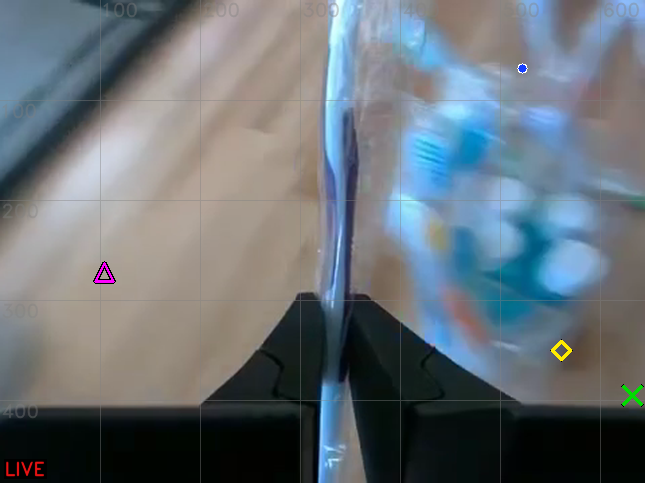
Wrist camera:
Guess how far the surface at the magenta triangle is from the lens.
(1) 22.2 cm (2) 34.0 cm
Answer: (2) 34.0 cm
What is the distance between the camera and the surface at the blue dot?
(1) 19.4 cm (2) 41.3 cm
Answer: (2) 41.3 cm
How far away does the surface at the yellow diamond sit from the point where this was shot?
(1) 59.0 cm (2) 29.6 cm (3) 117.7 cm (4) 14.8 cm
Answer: (2) 29.6 cm
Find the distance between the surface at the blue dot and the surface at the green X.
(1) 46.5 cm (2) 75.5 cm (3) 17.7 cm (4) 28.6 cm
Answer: (4) 28.6 cm
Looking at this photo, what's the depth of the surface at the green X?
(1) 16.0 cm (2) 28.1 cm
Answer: (2) 28.1 cm
